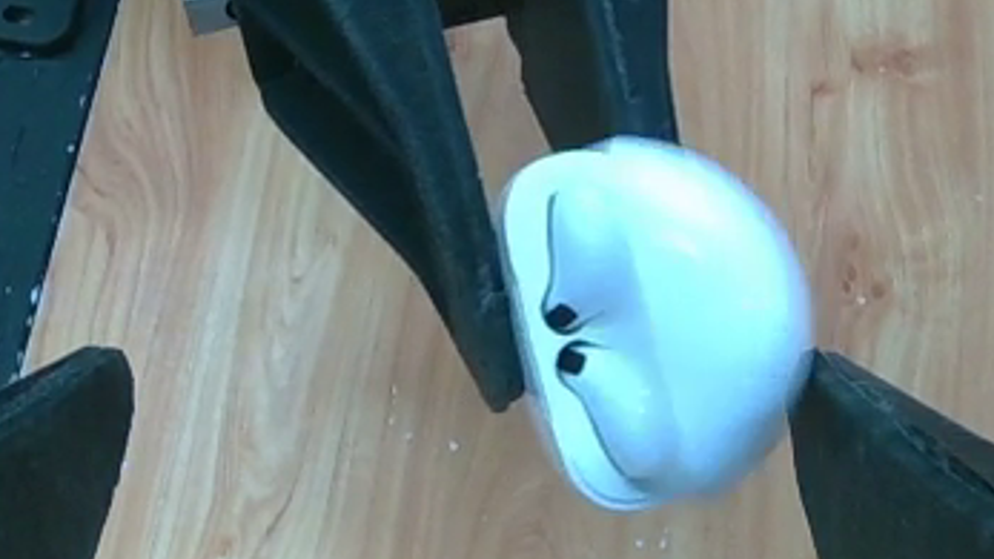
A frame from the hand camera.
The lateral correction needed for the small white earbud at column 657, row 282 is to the right.
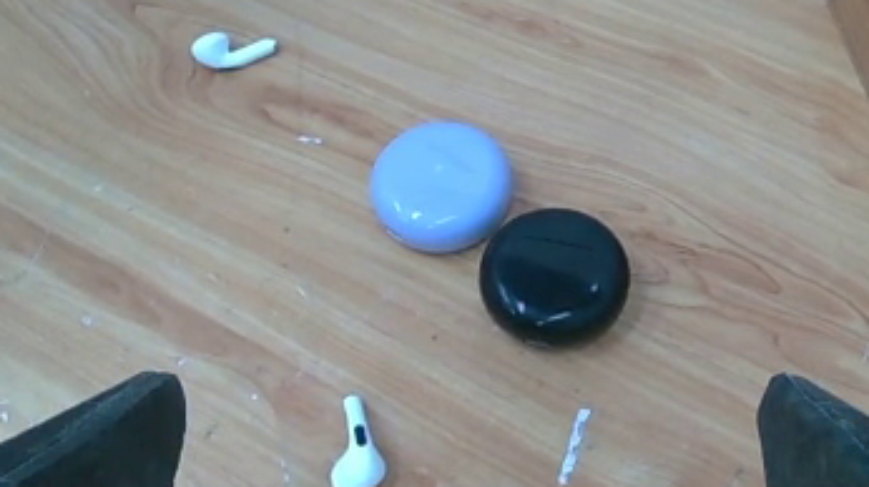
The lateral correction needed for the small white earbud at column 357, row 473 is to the left.
